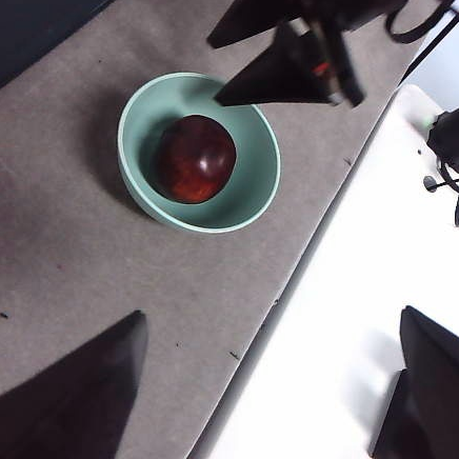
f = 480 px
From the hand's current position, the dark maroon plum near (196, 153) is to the left.
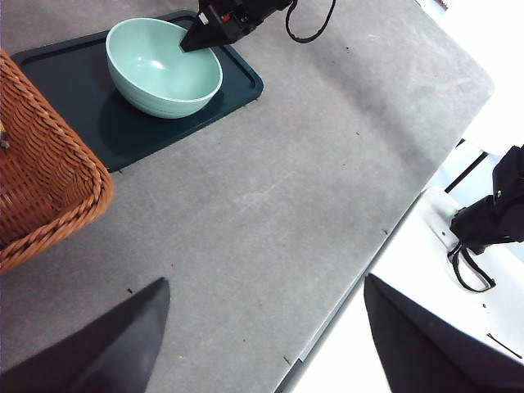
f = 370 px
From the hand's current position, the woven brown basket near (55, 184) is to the left.
